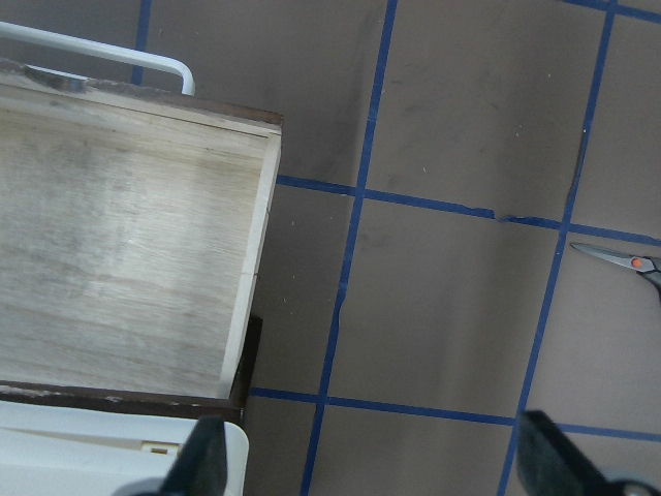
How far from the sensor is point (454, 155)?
519mm

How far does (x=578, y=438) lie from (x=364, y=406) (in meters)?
0.271

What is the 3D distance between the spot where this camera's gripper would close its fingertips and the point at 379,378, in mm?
402

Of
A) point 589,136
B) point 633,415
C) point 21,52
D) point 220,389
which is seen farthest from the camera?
point 633,415

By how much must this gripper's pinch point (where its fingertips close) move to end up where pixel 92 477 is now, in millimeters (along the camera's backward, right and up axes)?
(-148, -167, -90)

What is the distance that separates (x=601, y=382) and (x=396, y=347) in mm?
258

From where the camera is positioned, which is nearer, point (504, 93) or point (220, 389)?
point (220, 389)

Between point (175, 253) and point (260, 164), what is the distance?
10.2cm

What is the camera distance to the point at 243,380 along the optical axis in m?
0.370

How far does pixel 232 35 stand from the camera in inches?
19.00

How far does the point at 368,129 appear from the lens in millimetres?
507

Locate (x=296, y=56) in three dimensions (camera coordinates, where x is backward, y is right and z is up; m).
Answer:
(-0.491, -0.036, 0.198)

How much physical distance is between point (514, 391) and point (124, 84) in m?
0.514

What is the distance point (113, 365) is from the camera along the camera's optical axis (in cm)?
39.0

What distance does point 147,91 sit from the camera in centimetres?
33.7

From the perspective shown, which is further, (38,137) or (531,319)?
(531,319)

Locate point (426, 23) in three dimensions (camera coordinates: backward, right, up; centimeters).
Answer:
(-49.6, 9.7, 23.5)

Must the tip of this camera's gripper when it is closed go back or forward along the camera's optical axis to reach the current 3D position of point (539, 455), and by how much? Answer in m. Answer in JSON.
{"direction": "back", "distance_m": 0.032}

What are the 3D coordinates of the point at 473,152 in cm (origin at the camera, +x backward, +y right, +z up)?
(-52.0, 15.4, 10.6)

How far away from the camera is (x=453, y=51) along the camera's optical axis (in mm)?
503

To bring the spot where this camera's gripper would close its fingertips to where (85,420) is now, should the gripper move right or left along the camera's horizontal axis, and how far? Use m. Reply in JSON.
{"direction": "left", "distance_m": 0.168}

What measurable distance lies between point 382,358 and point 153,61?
376 mm

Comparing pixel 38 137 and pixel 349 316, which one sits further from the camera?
pixel 349 316

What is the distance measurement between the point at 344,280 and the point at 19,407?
1.046ft

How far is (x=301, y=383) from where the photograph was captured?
1.780 ft

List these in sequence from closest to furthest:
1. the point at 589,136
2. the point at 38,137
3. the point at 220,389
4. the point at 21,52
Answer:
the point at 220,389 < the point at 38,137 < the point at 21,52 < the point at 589,136

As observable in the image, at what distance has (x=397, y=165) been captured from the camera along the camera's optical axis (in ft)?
1.692
